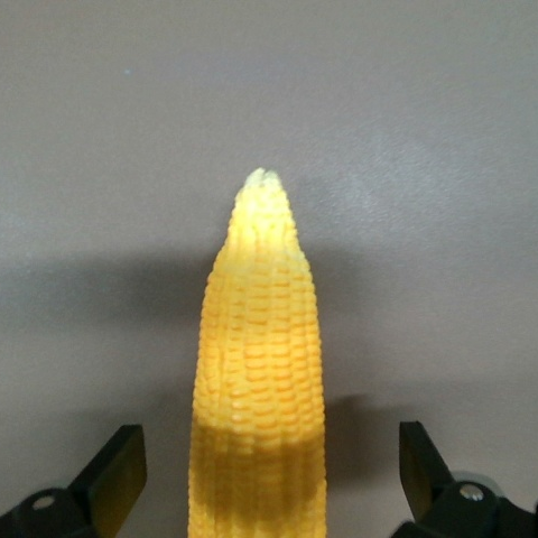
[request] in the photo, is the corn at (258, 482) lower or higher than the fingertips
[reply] lower
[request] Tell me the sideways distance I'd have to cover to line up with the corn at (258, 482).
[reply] left: 3 millimeters
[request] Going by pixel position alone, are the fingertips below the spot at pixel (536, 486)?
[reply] no
